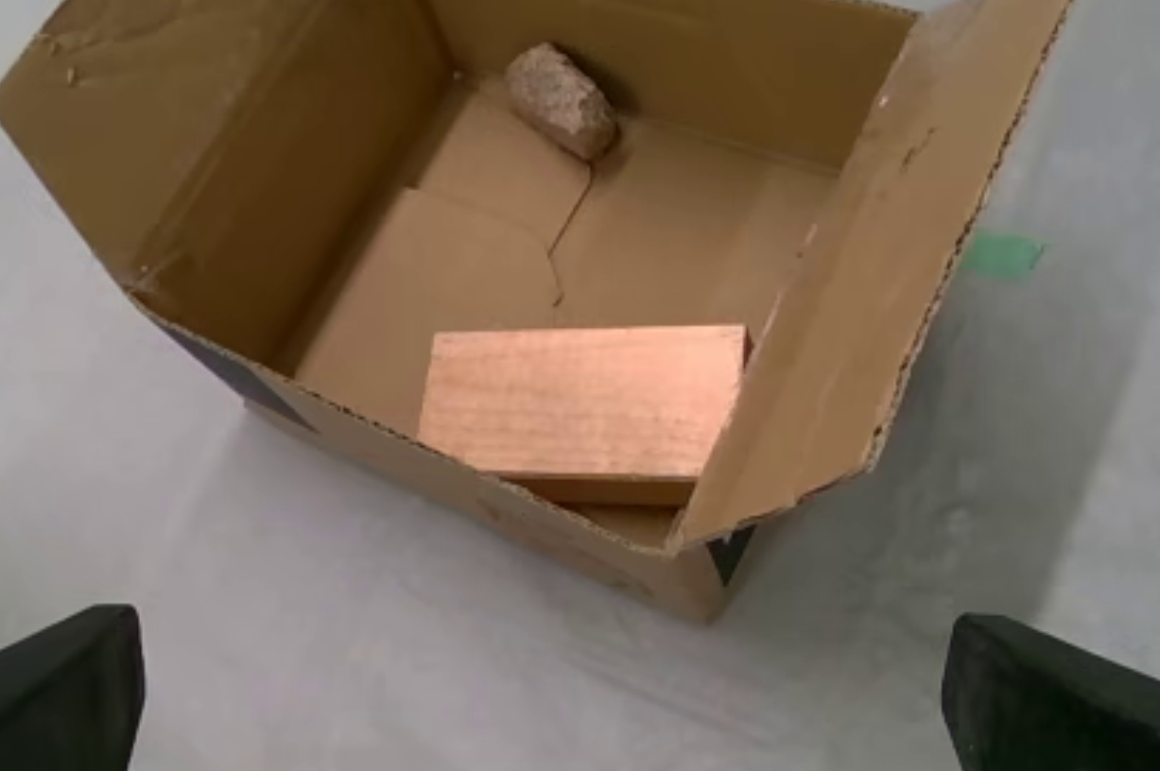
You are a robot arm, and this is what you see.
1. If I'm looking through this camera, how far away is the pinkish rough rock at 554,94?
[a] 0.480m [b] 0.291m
a
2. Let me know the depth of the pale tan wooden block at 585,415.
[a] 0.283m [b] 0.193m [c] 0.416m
c
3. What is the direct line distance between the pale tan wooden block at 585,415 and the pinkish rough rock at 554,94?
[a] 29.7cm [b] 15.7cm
b
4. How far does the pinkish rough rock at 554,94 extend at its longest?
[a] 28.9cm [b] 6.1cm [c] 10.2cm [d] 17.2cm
b
